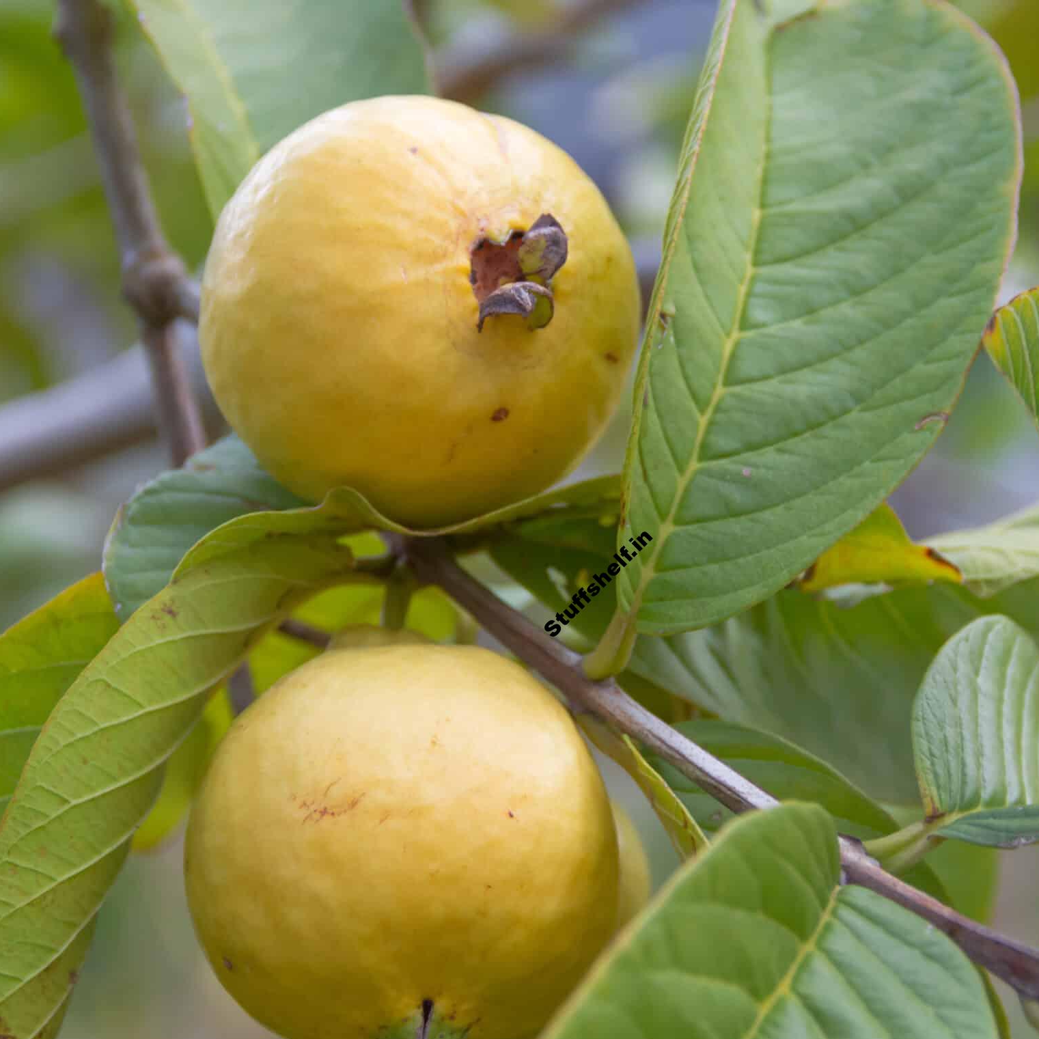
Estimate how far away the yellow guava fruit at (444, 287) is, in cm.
85.7
